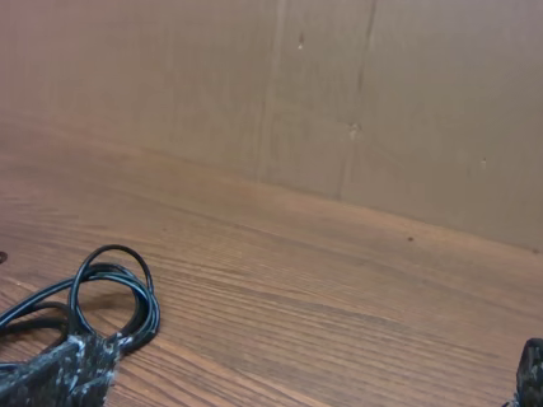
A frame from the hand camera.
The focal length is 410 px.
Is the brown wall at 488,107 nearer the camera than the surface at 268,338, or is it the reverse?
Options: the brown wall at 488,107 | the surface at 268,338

the surface at 268,338

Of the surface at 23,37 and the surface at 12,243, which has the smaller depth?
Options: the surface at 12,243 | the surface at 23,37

the surface at 12,243

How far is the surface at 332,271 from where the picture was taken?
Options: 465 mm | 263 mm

465 mm

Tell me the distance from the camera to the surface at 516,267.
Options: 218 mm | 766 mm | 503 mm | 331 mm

503 mm

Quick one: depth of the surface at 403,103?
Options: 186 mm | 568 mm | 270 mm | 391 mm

568 mm

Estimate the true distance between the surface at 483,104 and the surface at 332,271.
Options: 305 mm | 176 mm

305 mm

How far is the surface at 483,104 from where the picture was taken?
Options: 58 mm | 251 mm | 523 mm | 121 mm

523 mm

